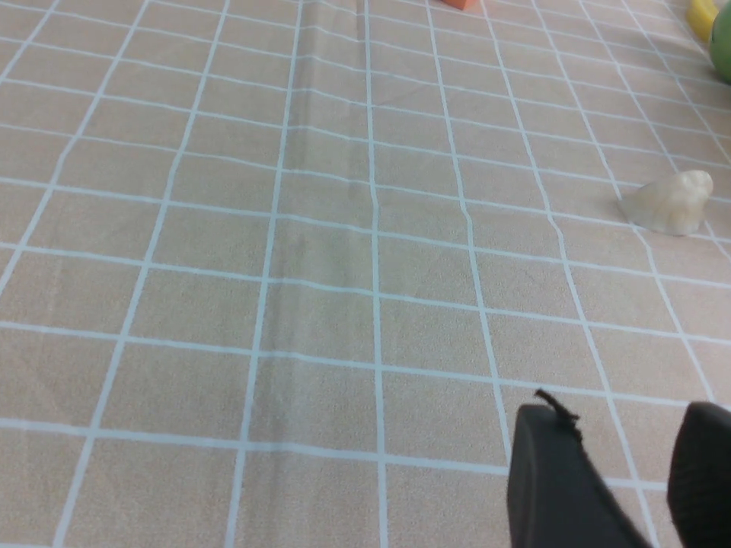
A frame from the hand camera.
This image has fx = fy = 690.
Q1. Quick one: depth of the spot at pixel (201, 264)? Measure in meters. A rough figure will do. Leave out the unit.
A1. 0.30

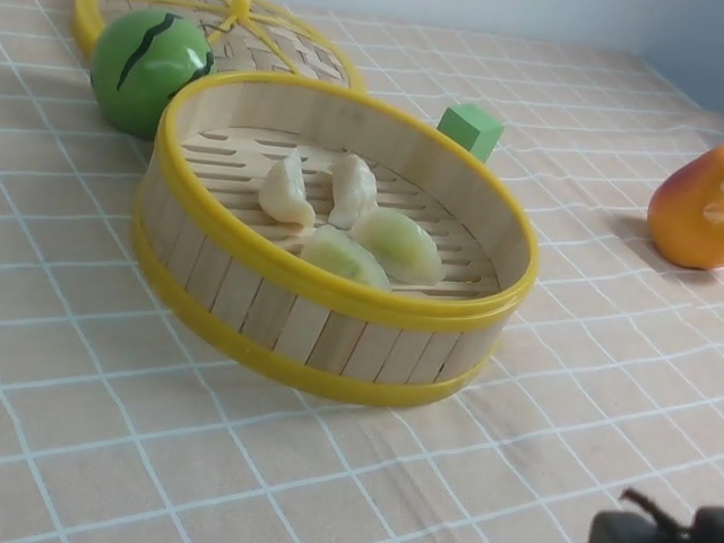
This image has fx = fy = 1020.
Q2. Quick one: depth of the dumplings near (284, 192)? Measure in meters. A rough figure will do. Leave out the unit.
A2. 0.57

